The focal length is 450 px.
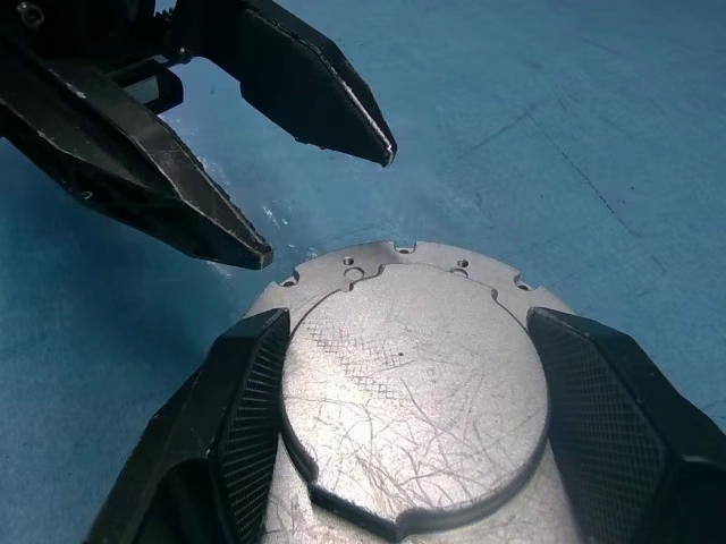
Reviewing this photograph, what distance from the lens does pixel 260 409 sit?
7.8cm

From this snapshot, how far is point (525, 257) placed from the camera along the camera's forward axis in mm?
167

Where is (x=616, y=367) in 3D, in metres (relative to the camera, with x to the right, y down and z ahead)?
(0.042, 0.015, 0.072)

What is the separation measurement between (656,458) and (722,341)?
0.385 ft

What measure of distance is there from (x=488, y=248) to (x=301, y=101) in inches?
3.56

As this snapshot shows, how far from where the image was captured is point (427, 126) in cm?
21.2

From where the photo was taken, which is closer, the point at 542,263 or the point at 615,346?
the point at 615,346

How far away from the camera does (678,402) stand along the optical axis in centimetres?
6.5

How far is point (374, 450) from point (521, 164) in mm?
158

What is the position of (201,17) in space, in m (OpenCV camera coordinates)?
(-0.042, -0.069, 0.120)

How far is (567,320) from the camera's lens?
0.303ft

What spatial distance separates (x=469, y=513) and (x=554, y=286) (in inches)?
4.13

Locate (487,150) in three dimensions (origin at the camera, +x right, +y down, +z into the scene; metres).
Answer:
(0.059, -0.056, 0.203)

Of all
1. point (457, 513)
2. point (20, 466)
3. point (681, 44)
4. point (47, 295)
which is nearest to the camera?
point (457, 513)

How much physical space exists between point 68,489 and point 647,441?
128mm

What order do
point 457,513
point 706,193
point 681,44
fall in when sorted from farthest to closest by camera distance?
1. point 681,44
2. point 706,193
3. point 457,513

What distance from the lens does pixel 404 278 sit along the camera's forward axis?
4.31 inches

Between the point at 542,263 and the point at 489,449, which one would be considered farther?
the point at 542,263

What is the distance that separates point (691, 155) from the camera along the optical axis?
0.21 metres

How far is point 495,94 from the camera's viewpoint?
0.23m

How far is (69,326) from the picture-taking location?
0.462ft

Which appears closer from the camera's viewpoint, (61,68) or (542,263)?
(61,68)

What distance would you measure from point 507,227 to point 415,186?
0.133ft
